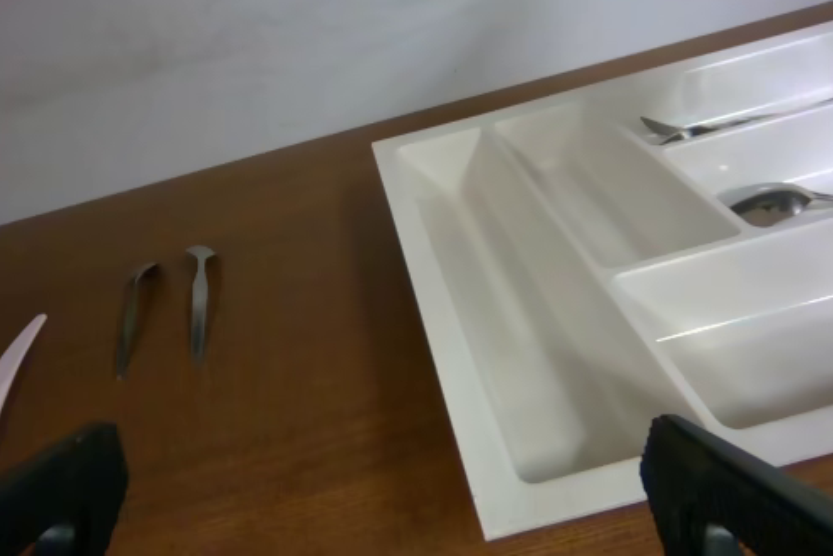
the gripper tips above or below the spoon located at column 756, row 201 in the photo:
below
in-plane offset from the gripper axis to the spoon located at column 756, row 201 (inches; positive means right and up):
9, -2
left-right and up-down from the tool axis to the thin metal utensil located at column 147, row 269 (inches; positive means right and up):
-8, -6
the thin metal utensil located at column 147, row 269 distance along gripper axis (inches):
13
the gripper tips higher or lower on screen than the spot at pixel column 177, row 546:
higher
